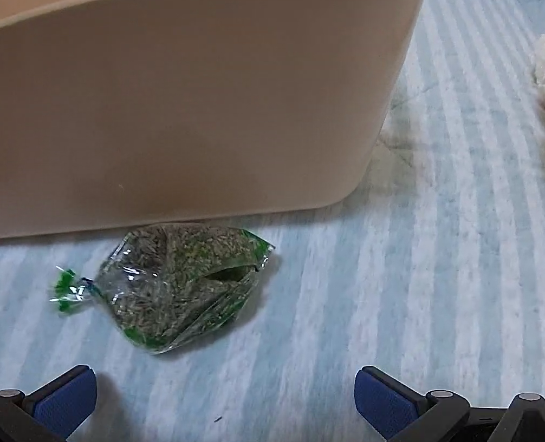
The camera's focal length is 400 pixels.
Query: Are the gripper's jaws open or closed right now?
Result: Open
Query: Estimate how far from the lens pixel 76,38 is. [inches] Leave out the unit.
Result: 3.7
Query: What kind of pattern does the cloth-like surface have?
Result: Light blue and whitish stripes
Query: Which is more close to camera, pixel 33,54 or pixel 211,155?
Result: pixel 33,54
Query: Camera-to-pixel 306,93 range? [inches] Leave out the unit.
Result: 4.9
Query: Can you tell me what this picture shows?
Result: A small clear and green wrapped packet with dark contents lies on a striped surface beside a beige container, with parts of a gripper visible at the bottom edge.
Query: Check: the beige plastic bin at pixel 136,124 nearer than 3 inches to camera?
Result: Nope.
